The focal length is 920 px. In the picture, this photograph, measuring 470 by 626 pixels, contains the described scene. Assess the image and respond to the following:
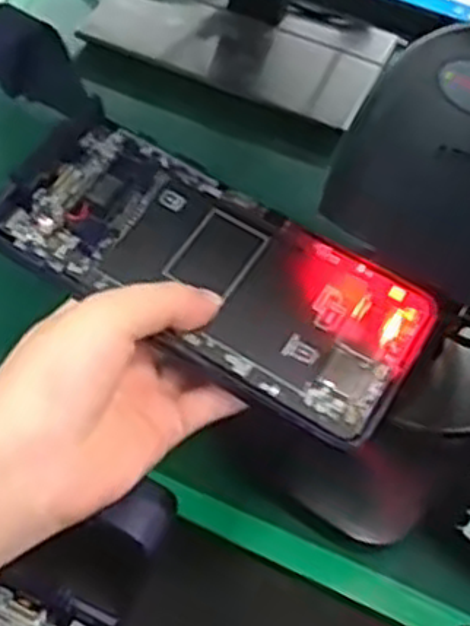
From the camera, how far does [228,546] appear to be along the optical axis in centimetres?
43.0

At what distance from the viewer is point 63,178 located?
1.203 feet

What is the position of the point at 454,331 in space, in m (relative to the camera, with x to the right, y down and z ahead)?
(0.111, 0.011, 0.493)

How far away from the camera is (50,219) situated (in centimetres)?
35.5

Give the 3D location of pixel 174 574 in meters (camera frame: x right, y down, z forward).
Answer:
(-0.028, 0.121, 0.420)

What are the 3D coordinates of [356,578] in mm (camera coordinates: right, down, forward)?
(56, 125, 440)

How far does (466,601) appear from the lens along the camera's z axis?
1.442 feet

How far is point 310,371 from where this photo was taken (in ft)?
1.12

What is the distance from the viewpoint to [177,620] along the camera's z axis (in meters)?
0.41

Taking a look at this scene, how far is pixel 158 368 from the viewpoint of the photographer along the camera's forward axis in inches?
14.03

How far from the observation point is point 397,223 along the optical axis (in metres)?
0.32

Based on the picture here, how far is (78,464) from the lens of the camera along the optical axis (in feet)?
0.99
